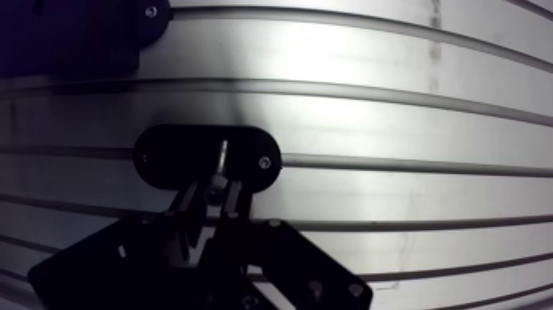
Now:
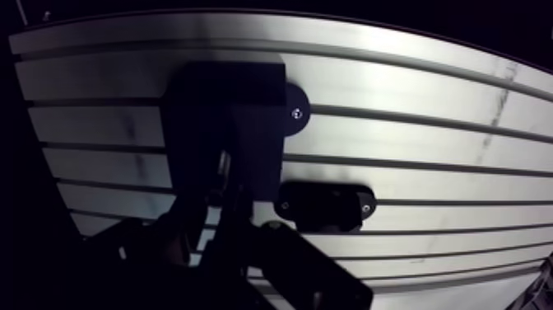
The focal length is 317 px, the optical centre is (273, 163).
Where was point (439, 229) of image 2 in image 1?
[408, 220]
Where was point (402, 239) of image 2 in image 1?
[352, 240]
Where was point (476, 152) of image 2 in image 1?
[426, 71]
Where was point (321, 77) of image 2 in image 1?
out of view
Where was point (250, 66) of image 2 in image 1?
out of view
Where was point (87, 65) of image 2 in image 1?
out of view
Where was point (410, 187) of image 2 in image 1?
[336, 132]
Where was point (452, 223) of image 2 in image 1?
[426, 206]
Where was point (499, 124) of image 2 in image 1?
[442, 26]
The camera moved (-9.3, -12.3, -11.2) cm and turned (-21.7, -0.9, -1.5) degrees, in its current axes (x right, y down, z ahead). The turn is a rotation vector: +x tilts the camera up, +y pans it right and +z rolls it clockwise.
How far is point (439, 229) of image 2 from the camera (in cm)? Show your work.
Same point in image 1: (408, 220)
Lens distortion: too large to triangulate
Depth ~ 34.6 cm
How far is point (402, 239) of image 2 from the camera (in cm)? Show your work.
Same point in image 1: (352, 240)
Lens distortion: too large to triangulate
Depth ~ 35.6 cm
